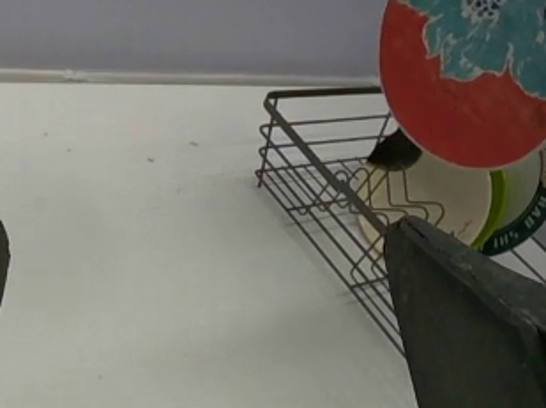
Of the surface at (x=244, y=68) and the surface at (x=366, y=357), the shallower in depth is the surface at (x=366, y=357).
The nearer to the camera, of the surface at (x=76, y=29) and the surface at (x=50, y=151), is the surface at (x=50, y=151).
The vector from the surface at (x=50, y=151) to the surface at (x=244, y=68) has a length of 14.6 inches.
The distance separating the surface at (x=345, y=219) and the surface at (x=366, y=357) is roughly 7.4 inches.
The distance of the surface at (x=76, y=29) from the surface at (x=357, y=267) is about 16.6 inches.
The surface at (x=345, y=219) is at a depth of 30.6 inches.
